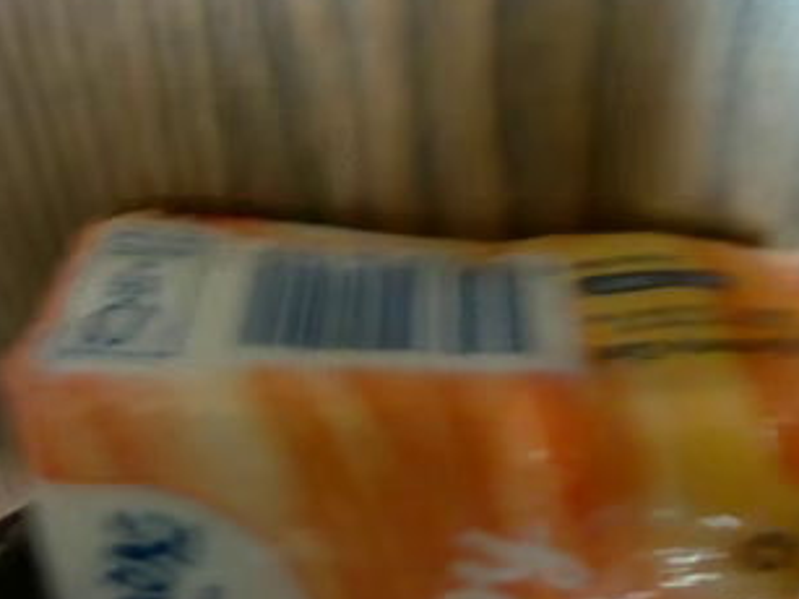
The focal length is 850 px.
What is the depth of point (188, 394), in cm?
6.8
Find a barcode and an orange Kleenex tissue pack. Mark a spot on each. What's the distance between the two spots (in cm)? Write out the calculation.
Barcode: at (331, 300), depth ≈ 7.7 cm
Orange Kleenex tissue pack: at (454, 475), depth ≈ 7.1 cm
Difference across the image ≈ 1.8 cm
Depth difference = 7.7 - 7.1 = 0.6 cm
Distance = √(difference across the image² + depth difference²) = √(1.8² + 0.6²) = 1.9 cm
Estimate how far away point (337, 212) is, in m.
0.089
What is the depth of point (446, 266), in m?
0.081
